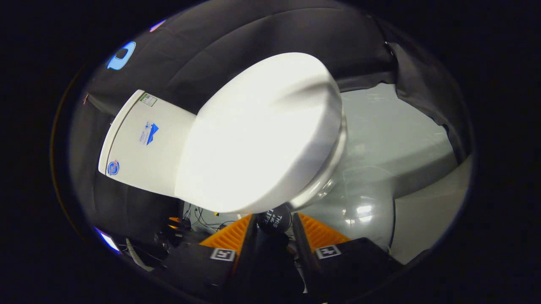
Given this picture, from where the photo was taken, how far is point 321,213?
0.373 metres

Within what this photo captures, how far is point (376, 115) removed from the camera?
0.346 metres

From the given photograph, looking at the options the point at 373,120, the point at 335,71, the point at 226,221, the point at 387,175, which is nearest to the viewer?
the point at 387,175

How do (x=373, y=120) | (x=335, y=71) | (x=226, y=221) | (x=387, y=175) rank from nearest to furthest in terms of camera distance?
(x=387, y=175) < (x=373, y=120) < (x=335, y=71) < (x=226, y=221)

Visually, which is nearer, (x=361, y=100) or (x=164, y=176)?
(x=164, y=176)

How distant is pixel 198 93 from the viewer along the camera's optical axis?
1.840 feet

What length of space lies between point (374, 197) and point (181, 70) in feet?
3.089

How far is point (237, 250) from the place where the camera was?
0.076 m

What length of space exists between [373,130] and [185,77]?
0.815 meters

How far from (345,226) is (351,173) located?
0.188 metres

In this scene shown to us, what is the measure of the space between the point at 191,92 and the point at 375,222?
0.980 meters

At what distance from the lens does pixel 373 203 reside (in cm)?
30.3

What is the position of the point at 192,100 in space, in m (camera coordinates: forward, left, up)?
(0.599, 0.446, 0.359)

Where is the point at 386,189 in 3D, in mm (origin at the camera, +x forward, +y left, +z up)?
(291, -322, -105)

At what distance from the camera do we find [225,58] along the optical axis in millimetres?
392

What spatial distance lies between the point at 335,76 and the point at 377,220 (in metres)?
0.642

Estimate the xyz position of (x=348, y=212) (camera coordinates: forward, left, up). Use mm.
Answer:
(334, -215, -183)

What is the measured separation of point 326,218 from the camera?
360mm

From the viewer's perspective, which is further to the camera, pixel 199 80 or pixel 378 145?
pixel 199 80

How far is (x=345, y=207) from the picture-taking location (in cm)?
34.1

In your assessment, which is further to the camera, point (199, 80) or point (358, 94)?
point (199, 80)

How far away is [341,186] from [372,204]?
0.398ft

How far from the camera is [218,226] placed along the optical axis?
70.1 centimetres
